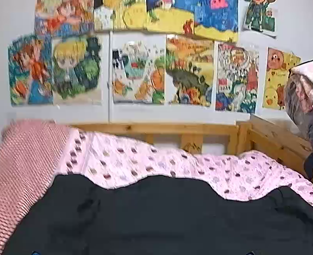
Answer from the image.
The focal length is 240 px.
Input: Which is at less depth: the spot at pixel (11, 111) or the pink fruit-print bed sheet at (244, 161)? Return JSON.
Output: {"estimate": "pink fruit-print bed sheet at (244, 161)"}
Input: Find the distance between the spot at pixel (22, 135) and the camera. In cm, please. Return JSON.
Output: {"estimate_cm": 59.0}
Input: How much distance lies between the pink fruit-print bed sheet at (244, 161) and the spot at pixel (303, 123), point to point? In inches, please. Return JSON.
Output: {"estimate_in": 10.3}
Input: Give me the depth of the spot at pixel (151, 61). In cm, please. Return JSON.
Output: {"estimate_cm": 116.7}
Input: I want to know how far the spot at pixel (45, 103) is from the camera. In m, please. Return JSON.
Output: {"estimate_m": 1.136}
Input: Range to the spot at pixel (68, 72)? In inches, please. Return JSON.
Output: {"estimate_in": 44.1}
